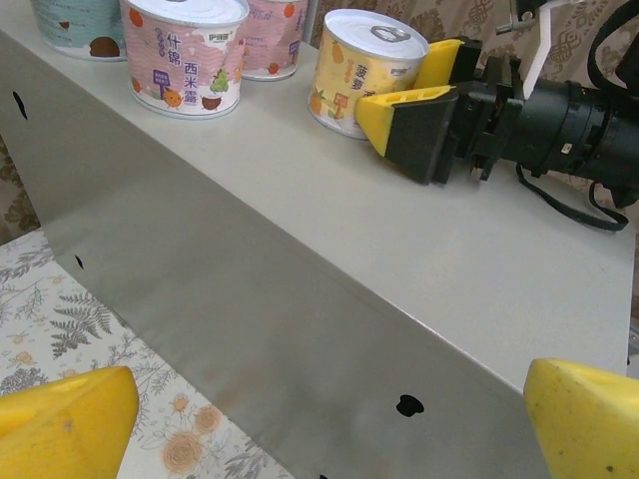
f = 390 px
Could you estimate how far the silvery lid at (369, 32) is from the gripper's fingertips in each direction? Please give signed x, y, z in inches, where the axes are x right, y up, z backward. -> (1.2, 6.9, -6.7)
